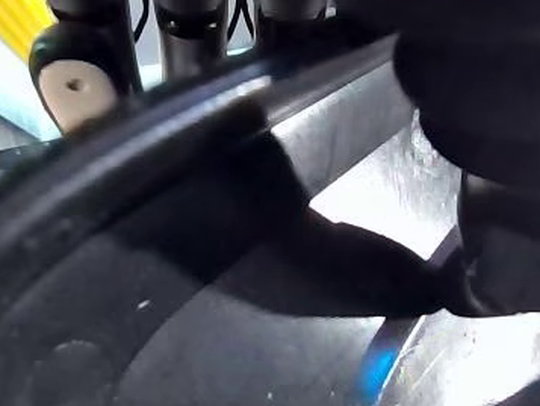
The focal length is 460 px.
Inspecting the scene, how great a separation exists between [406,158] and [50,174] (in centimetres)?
6.6

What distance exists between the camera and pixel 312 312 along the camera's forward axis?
0.277ft

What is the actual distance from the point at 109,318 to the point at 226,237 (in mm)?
22

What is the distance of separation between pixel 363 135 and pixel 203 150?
0.032 meters

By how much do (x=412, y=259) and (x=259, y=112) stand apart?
0.046m

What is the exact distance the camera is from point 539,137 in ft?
0.185

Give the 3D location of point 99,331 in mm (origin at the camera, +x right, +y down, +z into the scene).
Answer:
(-26, 19, 70)

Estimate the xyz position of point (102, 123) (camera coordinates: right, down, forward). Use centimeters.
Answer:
(-2.4, -1.1, 6.7)

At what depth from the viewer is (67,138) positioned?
6.5cm

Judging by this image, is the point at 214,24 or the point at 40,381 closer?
the point at 40,381

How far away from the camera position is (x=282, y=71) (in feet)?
0.243

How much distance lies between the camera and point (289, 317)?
8.3 centimetres

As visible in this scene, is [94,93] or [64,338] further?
[94,93]

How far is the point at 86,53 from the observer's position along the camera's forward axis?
98 mm

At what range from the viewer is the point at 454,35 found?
0.177ft

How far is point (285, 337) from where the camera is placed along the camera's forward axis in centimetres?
8.2

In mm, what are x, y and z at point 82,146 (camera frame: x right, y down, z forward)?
(-25, -8, 63)

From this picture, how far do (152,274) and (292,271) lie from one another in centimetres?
2.5

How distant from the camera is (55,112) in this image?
109 millimetres

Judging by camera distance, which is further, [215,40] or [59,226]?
[215,40]
